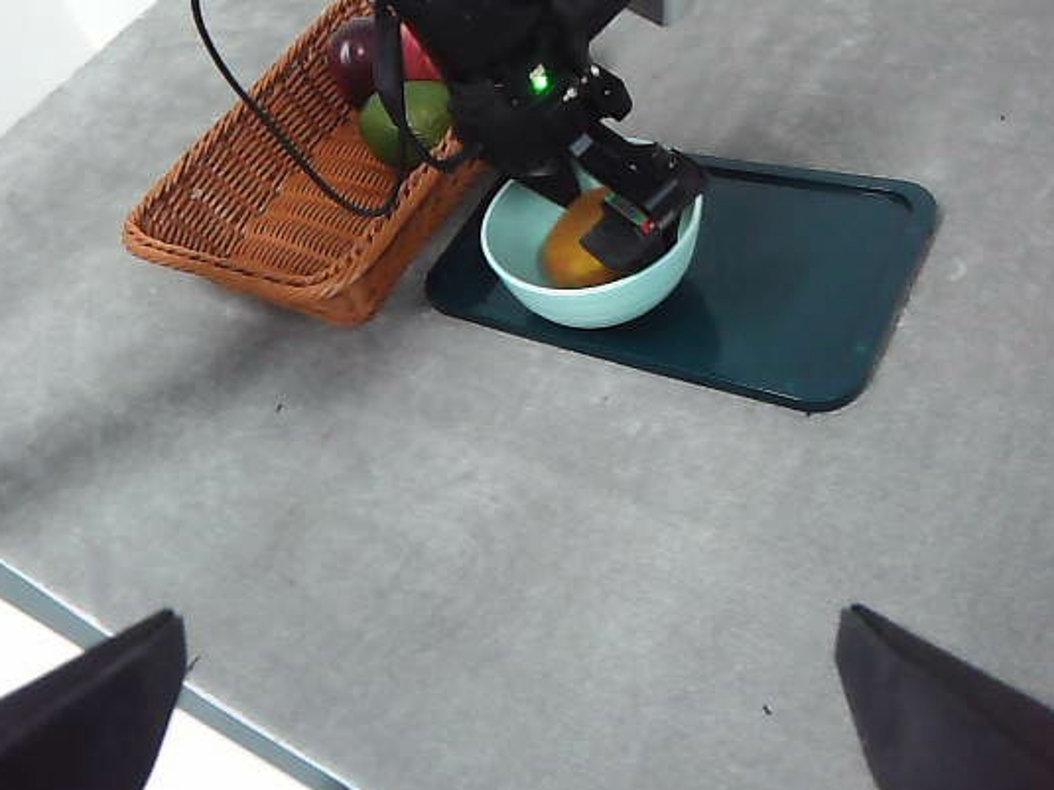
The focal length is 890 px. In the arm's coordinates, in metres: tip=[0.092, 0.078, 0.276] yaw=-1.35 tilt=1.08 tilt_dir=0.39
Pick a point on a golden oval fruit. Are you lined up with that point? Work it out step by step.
Golden oval fruit: pixel (568, 249)
Going straight down, the gripper lands: below the image
Offset right in the image ≈ -0.030 m
Offset up in the image ≈ 0.323 m
Image right, in the arm's axes = (cos(yaw), sin(yaw)) = (cos(-1.35), sin(-1.35)) = (0.219, -0.976)
Image up, in the arm's axes = (-sin(yaw), cos(yaw)) = (0.976, 0.219)
Move = offset right × image right + offset up × image up = -0.030 × (0.219, -0.976) + 0.323 × (0.976, 0.219) = (0.309, 0.100) m
Target = tip + move = (0.092, 0.078) + (0.309, 0.100) = (0.401, 0.178) m
Distance to move = √(0.309² + 0.100²) = 0.325 m
Lined up (within 0.02 m)? 0.325 ≥ 0.02, so no
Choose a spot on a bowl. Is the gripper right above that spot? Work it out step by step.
Bowl: pixel (611, 302)
Going straight down, the gripper lands: below the image
Offset right in the image ≈ -0.010 m
Offset up in the image ≈ 0.280 m
Image right, in the arm's axes = (cos(yaw), sin(yaw)) = (cos(-1.35), sin(-1.35)) = (0.219, -0.976)
Image up, in the arm's axes = (-sin(yaw), cos(yaw)) = (0.976, 0.219)
Move = offset right × image right + offset up × image up = -0.010 × (0.219, -0.976) + 0.280 × (0.976, 0.219) = (0.271, 0.071) m
Target = tip + move = (0.092, 0.078) + (0.271, 0.071) = (0.363, 0.149) m
Distance to move = √(0.271² + 0.071²) = 0.280 m
Lined up (within 0.02 m)? 0.280 ≥ 0.02, so no
